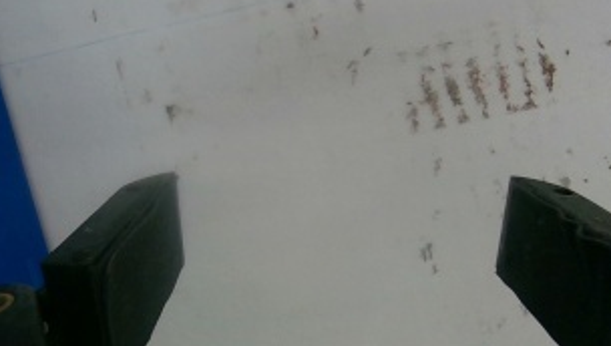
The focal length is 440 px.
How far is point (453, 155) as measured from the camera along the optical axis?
214 mm

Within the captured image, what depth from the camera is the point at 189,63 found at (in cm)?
20.8

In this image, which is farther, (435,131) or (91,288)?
(435,131)

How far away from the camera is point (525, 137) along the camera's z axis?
212mm

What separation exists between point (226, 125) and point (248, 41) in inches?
1.64

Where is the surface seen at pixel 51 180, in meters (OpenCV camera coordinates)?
(-0.129, 0.004, 0.217)

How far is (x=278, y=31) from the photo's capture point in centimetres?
20.6

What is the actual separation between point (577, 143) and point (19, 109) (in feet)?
0.899

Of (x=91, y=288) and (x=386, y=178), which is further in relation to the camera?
(x=386, y=178)

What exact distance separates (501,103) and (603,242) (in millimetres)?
153

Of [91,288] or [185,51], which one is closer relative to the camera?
[91,288]

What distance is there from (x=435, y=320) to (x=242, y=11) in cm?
18.2

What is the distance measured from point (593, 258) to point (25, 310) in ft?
0.290

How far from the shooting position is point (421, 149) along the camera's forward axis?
214 millimetres

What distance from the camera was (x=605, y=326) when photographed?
70 mm

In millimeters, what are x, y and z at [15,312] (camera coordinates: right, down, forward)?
(-41, 20, 61)

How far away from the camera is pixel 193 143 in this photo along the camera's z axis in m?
0.214

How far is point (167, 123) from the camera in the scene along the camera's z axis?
0.213 meters

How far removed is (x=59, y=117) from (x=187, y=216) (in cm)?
8.0

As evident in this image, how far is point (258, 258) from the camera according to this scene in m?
0.223

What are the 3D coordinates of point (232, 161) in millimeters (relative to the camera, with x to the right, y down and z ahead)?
(-36, -6, 215)
